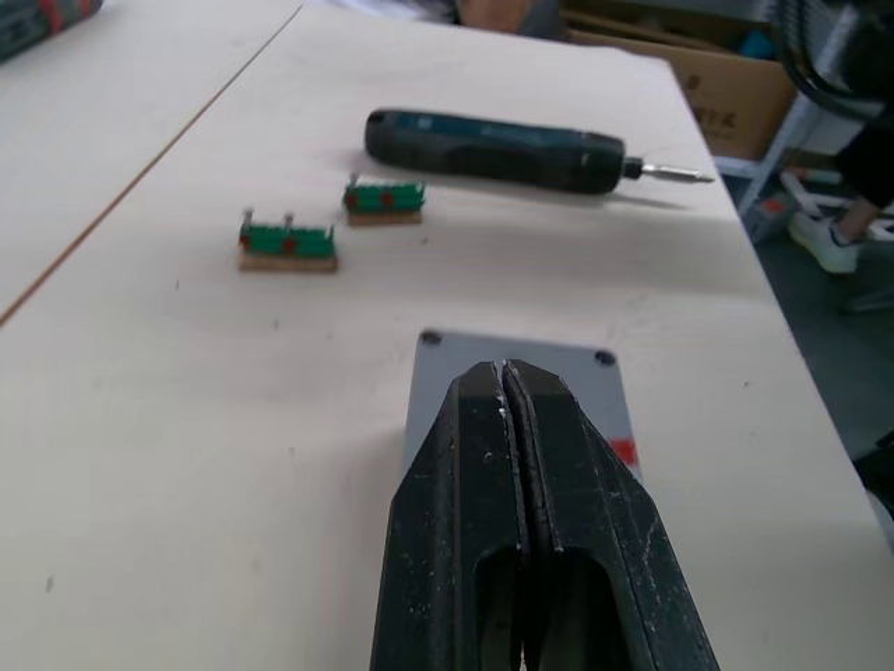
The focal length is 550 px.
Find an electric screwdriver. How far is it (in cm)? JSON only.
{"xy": [579, 161], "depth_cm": 35.9}
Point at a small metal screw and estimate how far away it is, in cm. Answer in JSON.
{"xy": [604, 357], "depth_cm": 19.8}
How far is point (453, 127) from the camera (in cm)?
35.7
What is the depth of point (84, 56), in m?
0.428
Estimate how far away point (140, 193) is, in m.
0.314
